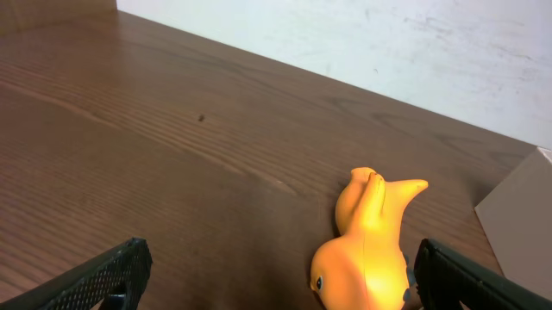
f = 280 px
**Question:** What's the along-axis gap between the gripper tips and the orange plastic toy seen at [359, 281]?
**Answer:** approximately 58mm

**Question:** Left or right: where is the orange plastic toy seen at [359, 281] relative to the jaws?
**Answer:** right

